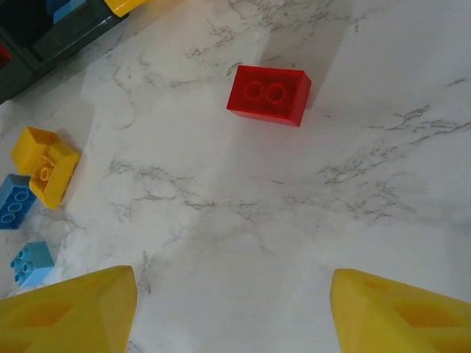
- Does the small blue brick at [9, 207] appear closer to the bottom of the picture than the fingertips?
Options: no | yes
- no
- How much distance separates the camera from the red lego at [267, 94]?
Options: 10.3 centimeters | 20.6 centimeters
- 20.6 centimeters
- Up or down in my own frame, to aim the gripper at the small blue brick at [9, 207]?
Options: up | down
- down
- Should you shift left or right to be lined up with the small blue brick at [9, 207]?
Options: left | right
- left
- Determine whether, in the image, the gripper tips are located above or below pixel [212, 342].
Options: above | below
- above
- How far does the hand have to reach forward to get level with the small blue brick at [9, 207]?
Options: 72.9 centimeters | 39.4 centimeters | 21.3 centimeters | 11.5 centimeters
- 21.3 centimeters
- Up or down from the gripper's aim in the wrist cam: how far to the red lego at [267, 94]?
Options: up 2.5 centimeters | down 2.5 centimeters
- up 2.5 centimeters
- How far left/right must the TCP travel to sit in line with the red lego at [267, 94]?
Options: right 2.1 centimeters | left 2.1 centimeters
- right 2.1 centimeters
